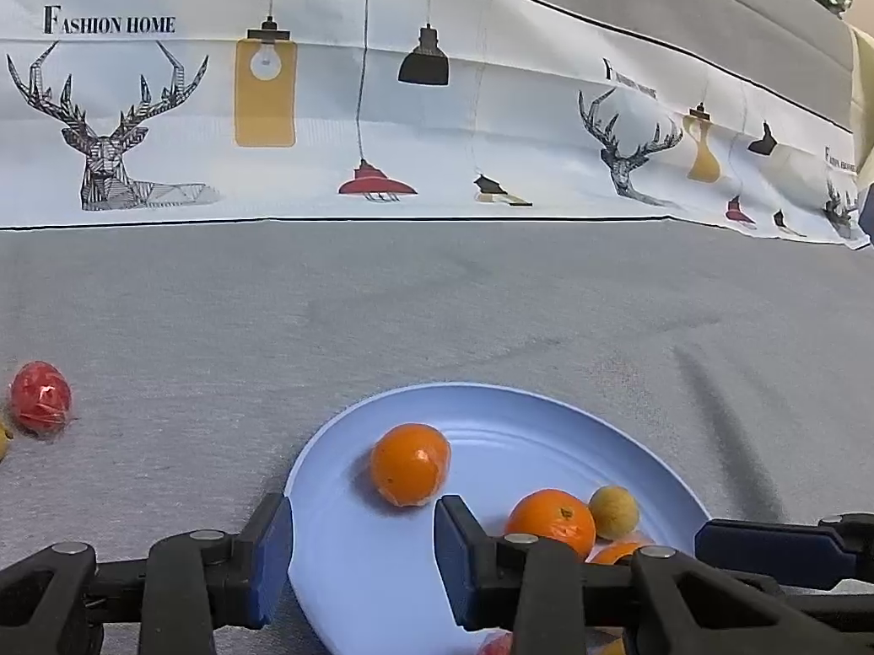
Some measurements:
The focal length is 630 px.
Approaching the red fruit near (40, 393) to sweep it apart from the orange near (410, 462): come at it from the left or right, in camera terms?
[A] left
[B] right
B
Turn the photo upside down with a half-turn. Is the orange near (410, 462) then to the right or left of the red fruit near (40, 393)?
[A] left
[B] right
A
